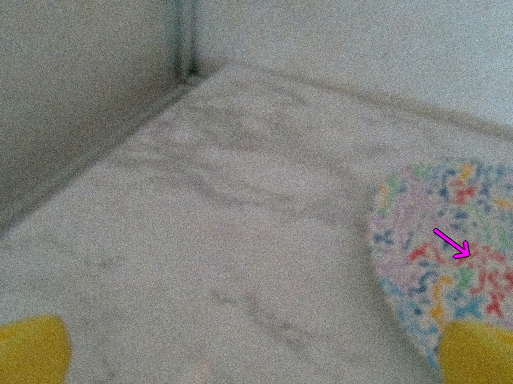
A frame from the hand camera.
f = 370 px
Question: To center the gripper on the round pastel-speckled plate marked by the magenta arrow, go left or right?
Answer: right

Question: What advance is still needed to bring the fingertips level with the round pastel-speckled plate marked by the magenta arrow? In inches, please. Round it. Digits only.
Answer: 5

